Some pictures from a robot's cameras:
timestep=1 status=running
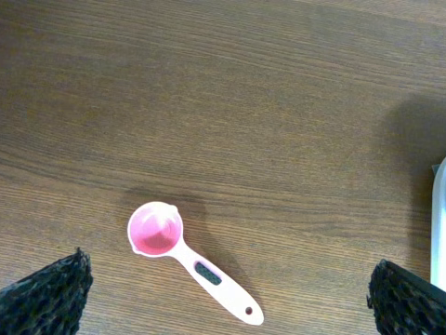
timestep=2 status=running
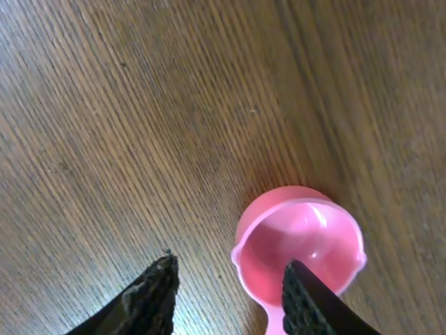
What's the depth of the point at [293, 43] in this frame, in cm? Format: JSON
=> {"result_cm": 11.2}
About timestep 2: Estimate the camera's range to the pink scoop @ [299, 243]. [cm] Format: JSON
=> {"result_cm": 12.8}
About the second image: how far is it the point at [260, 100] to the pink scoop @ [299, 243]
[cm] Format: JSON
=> {"result_cm": 6.2}
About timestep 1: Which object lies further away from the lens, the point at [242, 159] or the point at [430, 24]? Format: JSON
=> {"result": "point at [430, 24]"}
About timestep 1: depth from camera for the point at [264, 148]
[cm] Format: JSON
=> {"result_cm": 30.5}
